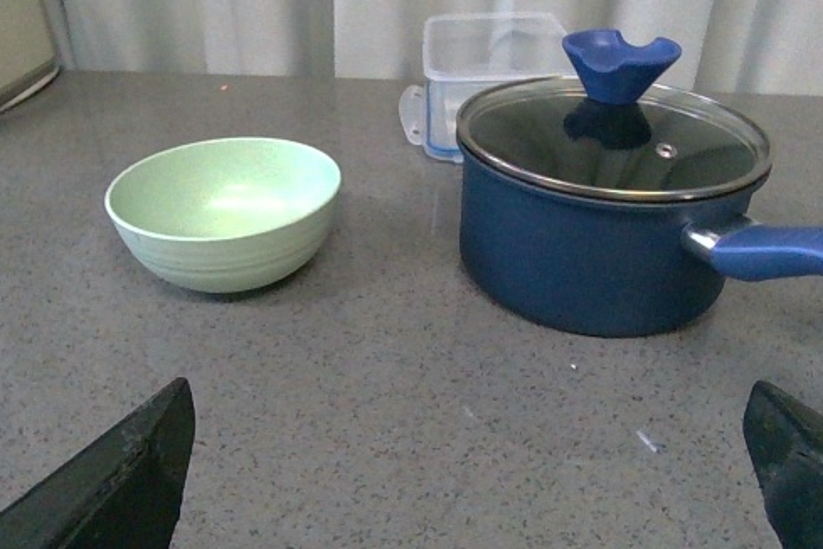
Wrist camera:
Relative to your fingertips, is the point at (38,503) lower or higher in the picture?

lower

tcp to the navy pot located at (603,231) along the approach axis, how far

~20.7 cm

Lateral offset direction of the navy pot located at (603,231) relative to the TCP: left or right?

right

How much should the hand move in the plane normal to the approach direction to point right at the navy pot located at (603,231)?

right 8.8 cm and down 8.5 cm

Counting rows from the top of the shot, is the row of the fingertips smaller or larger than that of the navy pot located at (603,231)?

larger

